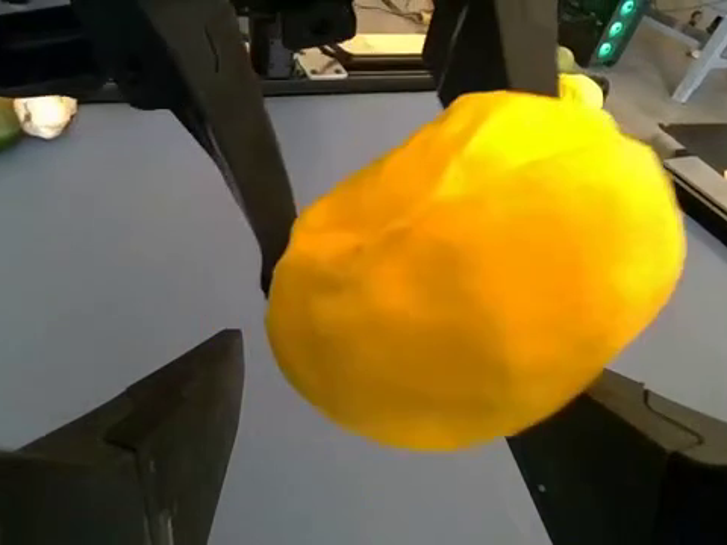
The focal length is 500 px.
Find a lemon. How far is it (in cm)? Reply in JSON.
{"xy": [485, 273], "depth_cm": 6.2}
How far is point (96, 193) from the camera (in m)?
0.424
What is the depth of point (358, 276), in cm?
7.0
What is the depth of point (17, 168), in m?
0.439
